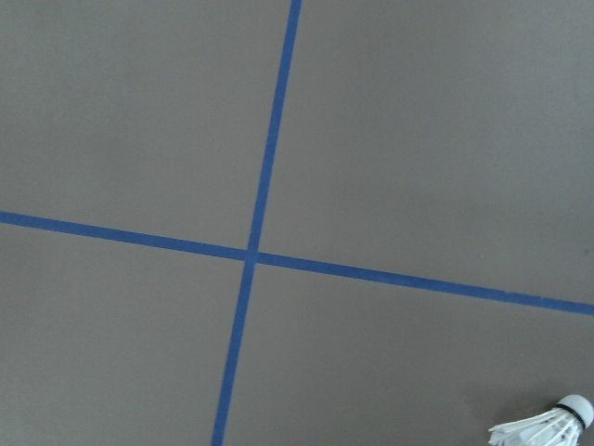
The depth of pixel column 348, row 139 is 421 millimeters.
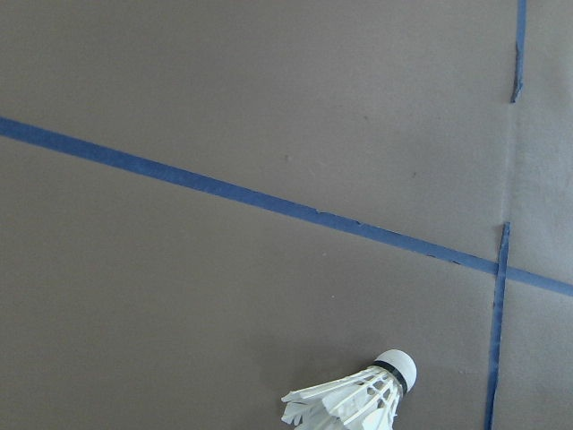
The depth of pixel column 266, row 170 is 277 millimeters.
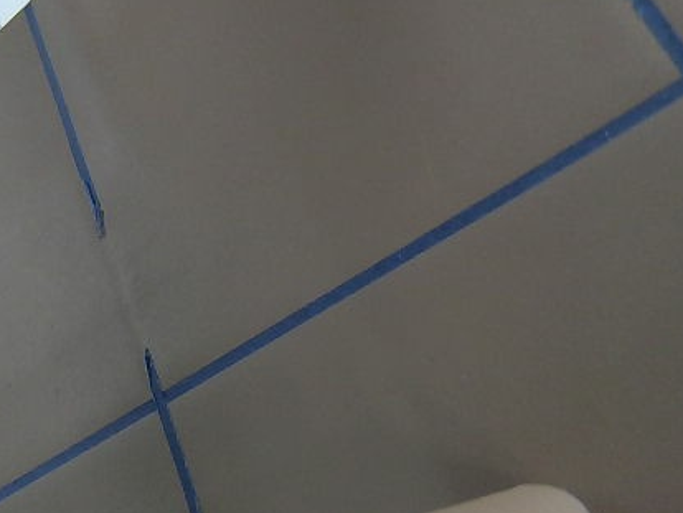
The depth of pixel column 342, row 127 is 561 millimeters.
